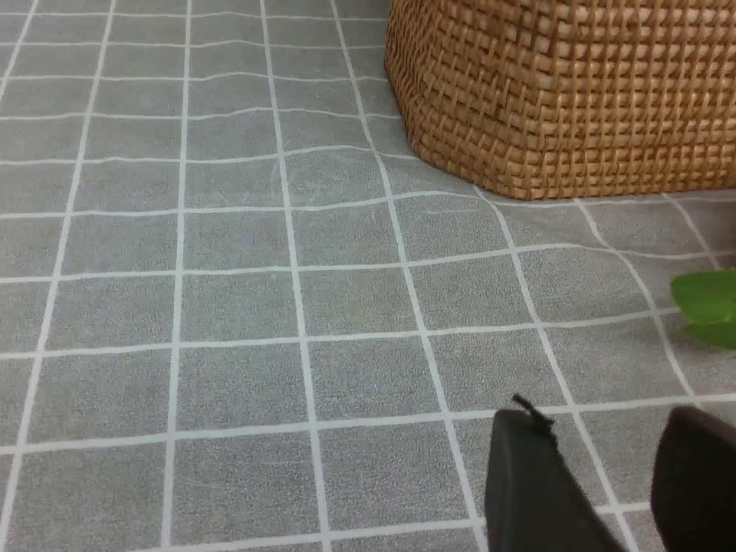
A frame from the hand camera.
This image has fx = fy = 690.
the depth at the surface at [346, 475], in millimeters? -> 242 mm
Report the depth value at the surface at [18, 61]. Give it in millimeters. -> 412 mm
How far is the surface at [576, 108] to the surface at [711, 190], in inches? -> 4.1 in
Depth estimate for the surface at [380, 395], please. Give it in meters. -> 0.267 m
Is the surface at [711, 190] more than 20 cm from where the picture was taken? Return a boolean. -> True
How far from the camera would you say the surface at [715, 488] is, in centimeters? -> 10.3 cm
